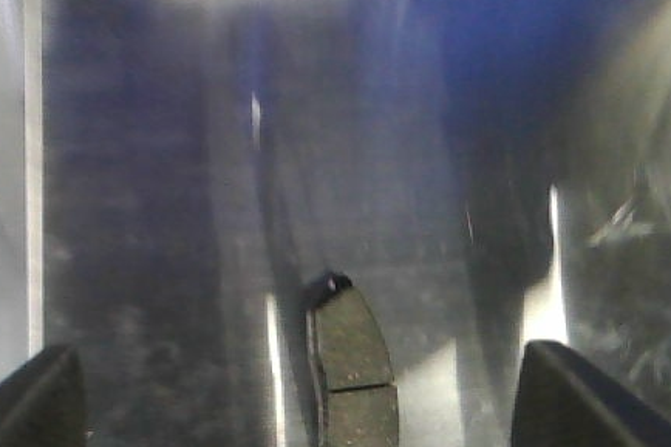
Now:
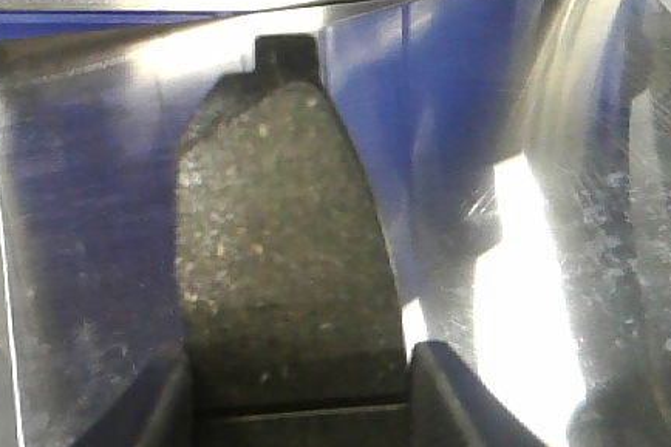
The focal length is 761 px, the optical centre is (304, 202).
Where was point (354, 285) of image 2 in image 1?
moved
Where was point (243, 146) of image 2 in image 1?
moved
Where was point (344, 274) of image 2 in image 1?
moved
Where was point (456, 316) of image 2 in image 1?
hidden
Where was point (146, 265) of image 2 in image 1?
[209, 245]
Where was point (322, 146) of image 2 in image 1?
moved
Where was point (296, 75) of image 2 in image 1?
moved
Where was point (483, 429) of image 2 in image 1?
on the gripper
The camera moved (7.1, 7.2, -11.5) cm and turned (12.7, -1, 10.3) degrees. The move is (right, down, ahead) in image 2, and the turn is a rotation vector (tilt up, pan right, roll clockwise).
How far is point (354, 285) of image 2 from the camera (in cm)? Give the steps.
Match in image 1: it moved, so can't triangulate
Depth by eye ≈ 11.1 cm
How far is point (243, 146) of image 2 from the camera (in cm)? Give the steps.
Match in image 1: it moved, so can't triangulate
Depth by eye ≈ 11.4 cm
